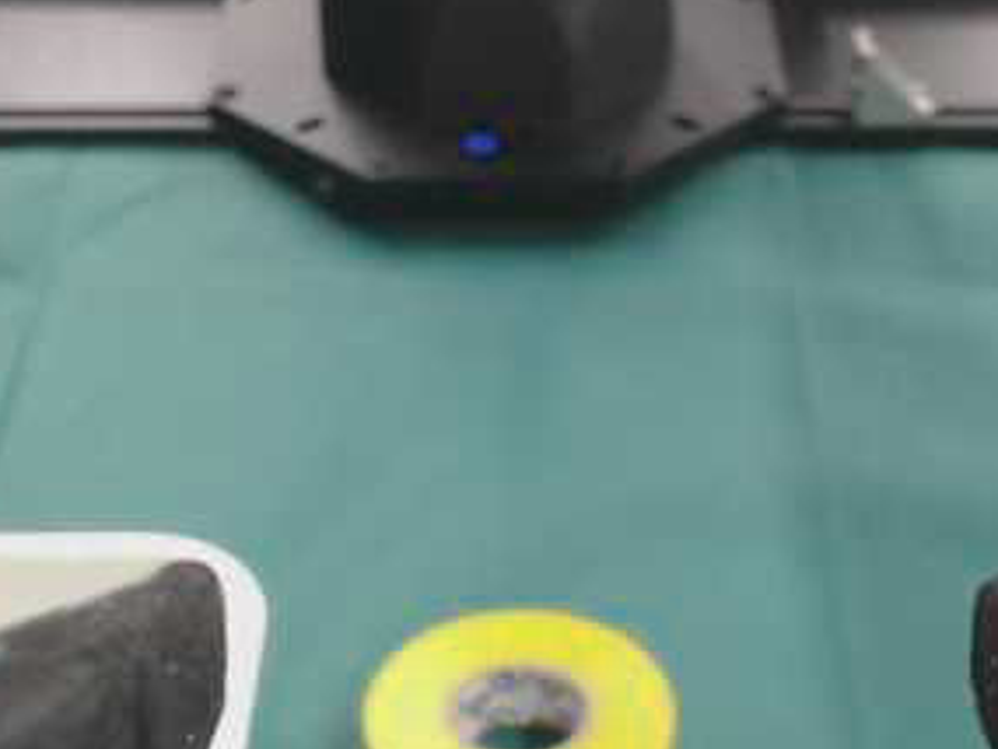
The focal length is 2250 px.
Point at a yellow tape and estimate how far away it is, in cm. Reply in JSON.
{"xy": [513, 722], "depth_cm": 56.3}
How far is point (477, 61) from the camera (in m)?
0.752
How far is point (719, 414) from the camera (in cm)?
67.9
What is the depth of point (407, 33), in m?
0.754
